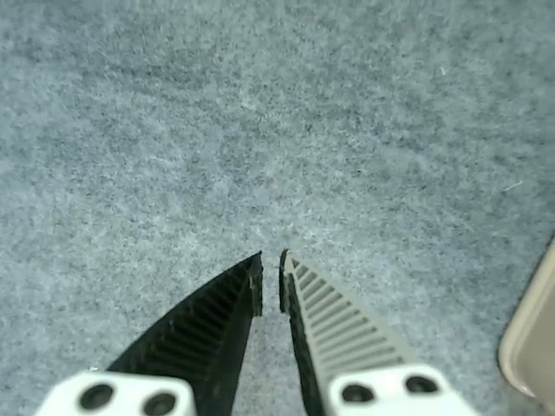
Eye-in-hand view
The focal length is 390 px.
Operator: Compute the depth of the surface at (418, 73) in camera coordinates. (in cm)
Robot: 13.2
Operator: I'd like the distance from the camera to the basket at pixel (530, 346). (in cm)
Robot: 13.9
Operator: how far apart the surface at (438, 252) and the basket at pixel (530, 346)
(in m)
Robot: 0.045
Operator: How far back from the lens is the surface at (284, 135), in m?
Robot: 0.139
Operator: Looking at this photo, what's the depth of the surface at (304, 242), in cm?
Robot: 14.5
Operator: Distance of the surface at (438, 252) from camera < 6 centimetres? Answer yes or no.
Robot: no
